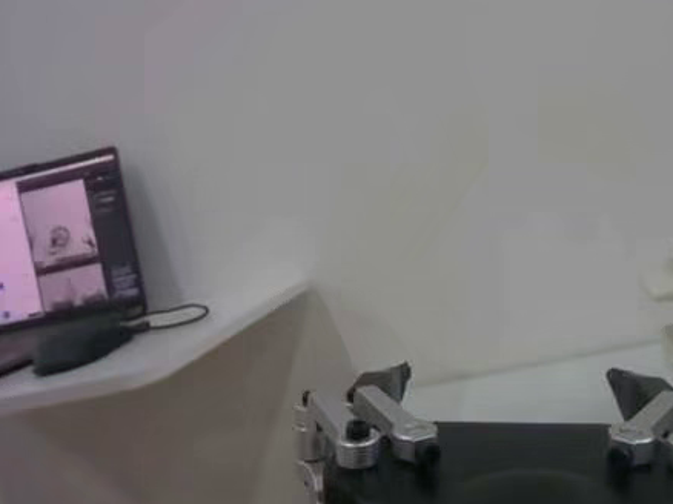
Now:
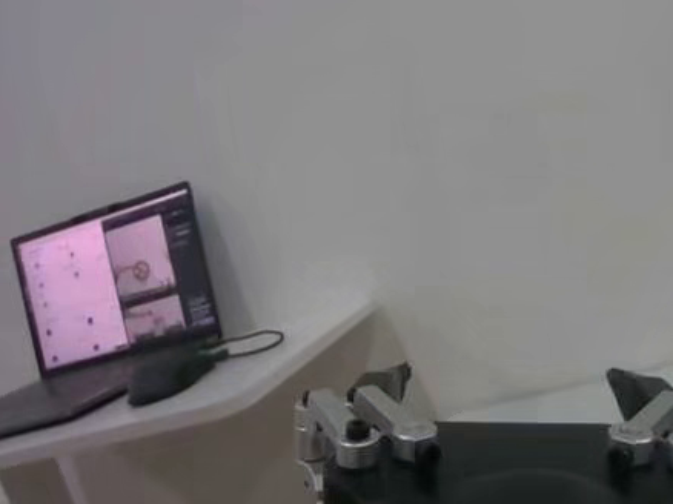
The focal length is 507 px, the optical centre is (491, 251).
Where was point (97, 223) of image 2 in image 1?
[11, 184]
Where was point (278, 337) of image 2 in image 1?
[203, 311]
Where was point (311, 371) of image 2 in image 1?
[234, 345]
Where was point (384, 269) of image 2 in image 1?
[319, 249]
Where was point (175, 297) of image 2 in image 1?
[97, 266]
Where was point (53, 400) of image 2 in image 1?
out of view
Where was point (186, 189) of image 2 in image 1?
[113, 155]
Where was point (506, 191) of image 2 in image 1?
[444, 179]
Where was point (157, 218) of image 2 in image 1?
[79, 183]
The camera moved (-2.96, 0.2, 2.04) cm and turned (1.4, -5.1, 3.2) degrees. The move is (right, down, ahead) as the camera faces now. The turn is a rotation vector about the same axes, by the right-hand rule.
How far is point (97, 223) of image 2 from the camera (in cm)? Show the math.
Match in image 1: (11, 184)
Lens distortion: small
Corrected for the turn = (11, 184) rotated by (-1.4, 5.1, -3.2) degrees = (89, 225)
Disparity in x = 89 - 97 = -8 px, too small to triangulate
Depth by eye: about 80.6 cm
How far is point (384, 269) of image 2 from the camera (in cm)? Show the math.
Match in image 1: (319, 249)
Lens distortion: small
Corrected for the turn = (319, 249) rotated by (-1.4, 5.1, -3.2) degrees = (368, 269)
Disparity in x = 368 - 384 = -16 px
Pixels from centre = 368 - 491 = -123 px
Depth = (focal length * move right - pixels from centre * move ahead) / disparity = (507 * (-2.96) - (-123) * 2.04) / (-16) = (-1500.72 - (-250.92)) / (-16) = -1249.8 / (-16) = 78.1 cm
